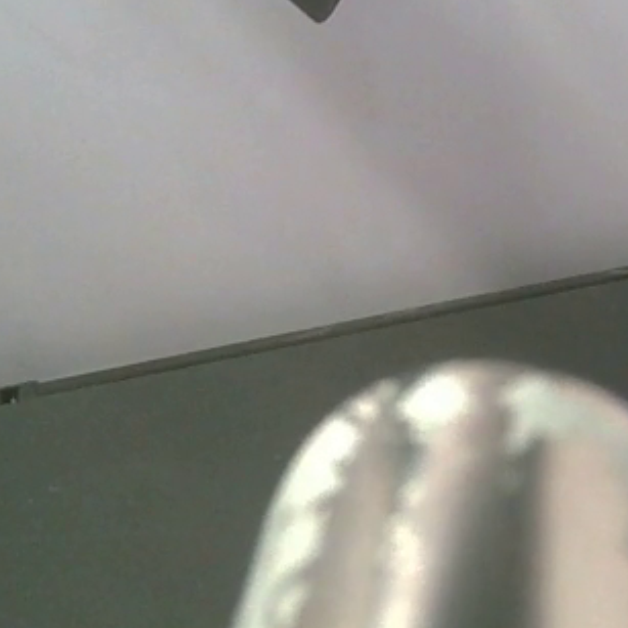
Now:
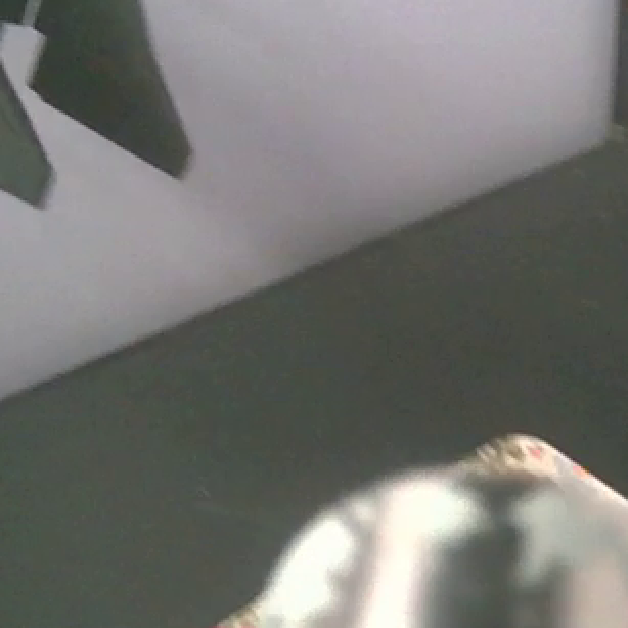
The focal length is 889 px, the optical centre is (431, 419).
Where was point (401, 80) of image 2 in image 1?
out of view
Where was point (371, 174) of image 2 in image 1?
[607, 190]
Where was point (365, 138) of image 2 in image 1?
[613, 140]
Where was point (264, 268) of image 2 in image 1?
[444, 281]
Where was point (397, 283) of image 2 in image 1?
[622, 339]
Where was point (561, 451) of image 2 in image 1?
out of view
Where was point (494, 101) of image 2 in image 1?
out of view
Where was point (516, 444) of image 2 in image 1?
out of view
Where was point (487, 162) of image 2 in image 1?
out of view
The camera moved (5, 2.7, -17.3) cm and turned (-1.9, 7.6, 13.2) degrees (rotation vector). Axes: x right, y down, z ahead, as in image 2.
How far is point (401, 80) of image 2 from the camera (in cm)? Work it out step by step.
Same point in image 1: out of view, so can't triangulate
Estimated depth ≈ 70.2 cm
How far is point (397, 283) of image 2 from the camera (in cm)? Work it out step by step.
Same point in image 1: (622, 339)
Lens distortion: small
Corrected for the turn = (622, 339) rotated by (1.9, -7.6, -13.2) degrees = (477, 283)
Disparity in x = 477 - 397 = 80 px
Pixels from centre = 477 - 431 = 46 px
Depth = (focal length * move right - pixels from centre * move ahead) / disparity = (889 * 5 - 46 * (-17.3)) / 80 = (4445 - (-795.8)) / 80 = 5240.8 / 80 = 65.5 cm
